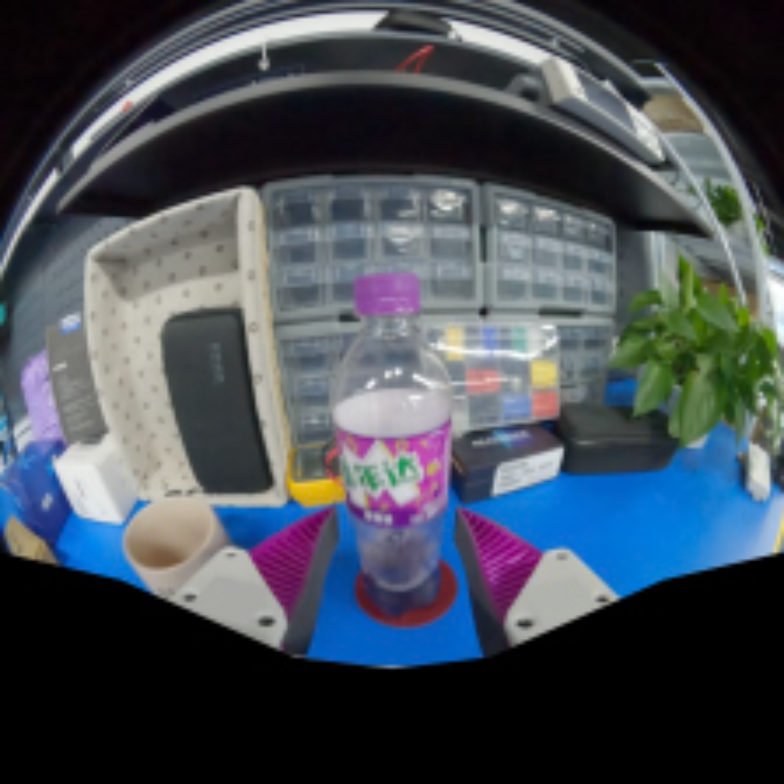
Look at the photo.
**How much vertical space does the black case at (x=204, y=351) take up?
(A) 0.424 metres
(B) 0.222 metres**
B

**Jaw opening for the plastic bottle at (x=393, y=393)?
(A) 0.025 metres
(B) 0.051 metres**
B

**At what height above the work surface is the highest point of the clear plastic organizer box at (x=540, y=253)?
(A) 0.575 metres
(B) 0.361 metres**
B

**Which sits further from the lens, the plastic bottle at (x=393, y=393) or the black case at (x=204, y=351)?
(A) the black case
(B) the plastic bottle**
A

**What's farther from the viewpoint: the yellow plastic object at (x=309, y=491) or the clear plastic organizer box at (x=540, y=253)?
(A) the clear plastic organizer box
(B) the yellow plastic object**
A

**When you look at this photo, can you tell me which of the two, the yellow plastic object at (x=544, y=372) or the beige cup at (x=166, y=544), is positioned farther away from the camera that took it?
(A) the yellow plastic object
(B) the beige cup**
A

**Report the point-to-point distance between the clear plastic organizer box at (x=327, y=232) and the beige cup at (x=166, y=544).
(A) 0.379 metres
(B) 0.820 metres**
A

